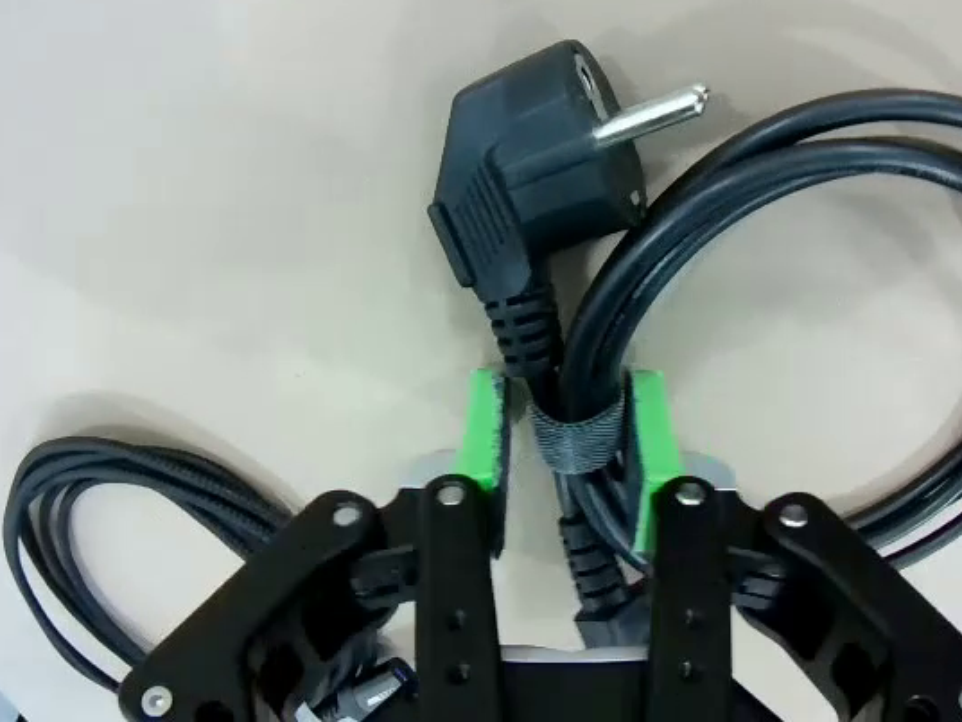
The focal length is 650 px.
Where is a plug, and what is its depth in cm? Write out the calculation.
Position in the image: (541, 169)
Endpoints: (445, 139), (609, 232)
Apparent span = √((609 − 445)² + (232 − 139)²) = 189 px
Actual span ≈ 3.4 cm
Distance = focal length × actual span / apparent span = 650 × 3.4 / 189 = 11.7 cm
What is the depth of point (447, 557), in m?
0.092
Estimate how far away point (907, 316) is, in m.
0.150
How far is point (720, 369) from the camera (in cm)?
15.6
